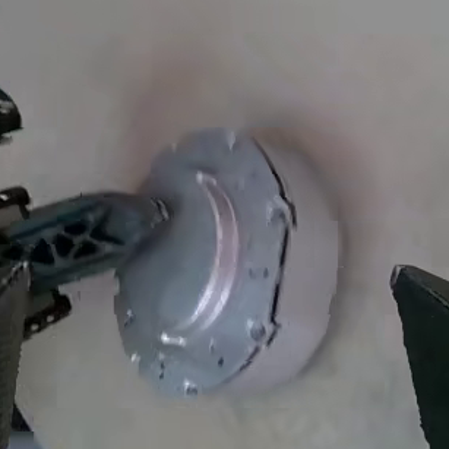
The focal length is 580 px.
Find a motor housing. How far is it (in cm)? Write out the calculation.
Pixel: (303, 269)
Endpoints: (193, 395), (268, 143)
Size in the image = sqrt((268 - 193)**2 + (395 - 143)**2) = 263 px
Real size ~ 8.8 cm
Depth = focal length * real size / size in the image = 580 * 8.8 / 263 = 19.4 cm
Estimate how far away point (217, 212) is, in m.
0.19
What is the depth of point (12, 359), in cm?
9.1
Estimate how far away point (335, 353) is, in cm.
18.7
